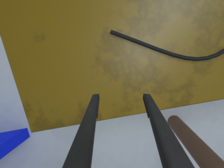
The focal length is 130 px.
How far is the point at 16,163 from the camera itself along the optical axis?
111.7cm

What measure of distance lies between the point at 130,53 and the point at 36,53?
0.16 metres

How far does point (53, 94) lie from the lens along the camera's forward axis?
9.34 inches

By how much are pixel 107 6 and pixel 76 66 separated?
0.356 ft

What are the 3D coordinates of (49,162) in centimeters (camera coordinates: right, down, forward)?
(-52.3, 65.1, 108.3)

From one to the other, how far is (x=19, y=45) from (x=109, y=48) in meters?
0.16

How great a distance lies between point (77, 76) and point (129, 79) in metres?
0.09

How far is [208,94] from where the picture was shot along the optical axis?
0.21m

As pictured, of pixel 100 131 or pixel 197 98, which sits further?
pixel 100 131

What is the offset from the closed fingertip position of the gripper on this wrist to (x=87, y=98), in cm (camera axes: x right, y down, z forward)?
(-5.4, 1.3, 8.7)

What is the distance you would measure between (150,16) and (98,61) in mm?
108

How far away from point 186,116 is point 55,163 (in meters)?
1.09

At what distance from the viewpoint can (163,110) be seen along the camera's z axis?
92.7cm

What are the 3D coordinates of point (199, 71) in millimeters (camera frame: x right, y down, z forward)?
(138, -20, 207)

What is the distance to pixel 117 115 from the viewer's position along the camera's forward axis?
23.1 centimetres

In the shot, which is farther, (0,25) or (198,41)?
(0,25)

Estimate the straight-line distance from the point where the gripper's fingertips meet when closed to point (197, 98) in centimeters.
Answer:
14.8

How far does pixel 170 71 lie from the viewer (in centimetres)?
21.2

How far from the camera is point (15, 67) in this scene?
23.6cm

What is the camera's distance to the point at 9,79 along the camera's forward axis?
1.01 m

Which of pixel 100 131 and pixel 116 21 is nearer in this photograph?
pixel 116 21

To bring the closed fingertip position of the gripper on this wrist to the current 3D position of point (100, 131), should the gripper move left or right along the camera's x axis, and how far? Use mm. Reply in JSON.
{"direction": "left", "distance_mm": 95}

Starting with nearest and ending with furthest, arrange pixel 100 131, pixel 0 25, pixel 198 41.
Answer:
pixel 198 41, pixel 0 25, pixel 100 131

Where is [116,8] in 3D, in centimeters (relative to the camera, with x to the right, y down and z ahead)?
(0.7, -11.9, 20.5)

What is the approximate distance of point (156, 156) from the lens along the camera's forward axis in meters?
0.98

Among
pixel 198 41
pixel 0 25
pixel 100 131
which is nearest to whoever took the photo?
pixel 198 41
